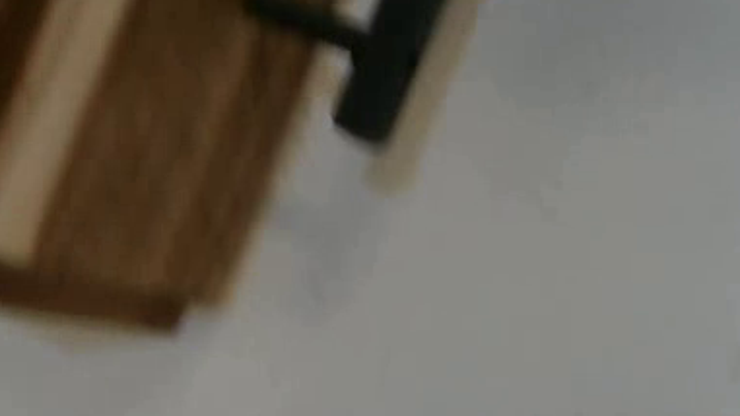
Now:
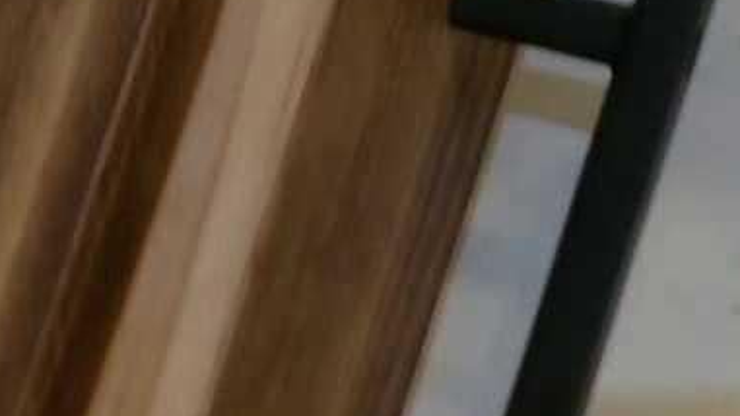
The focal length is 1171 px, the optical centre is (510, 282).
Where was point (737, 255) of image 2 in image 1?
out of view
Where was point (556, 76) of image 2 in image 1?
out of view
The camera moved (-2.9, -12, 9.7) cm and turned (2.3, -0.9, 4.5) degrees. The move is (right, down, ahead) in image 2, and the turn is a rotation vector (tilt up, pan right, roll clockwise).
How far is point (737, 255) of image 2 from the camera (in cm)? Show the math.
Same point in image 1: out of view, so can't triangulate
Depth by eye ~ 31.0 cm
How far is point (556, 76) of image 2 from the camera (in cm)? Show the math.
Same point in image 1: out of view, so can't triangulate
Depth by eye ~ 33.5 cm
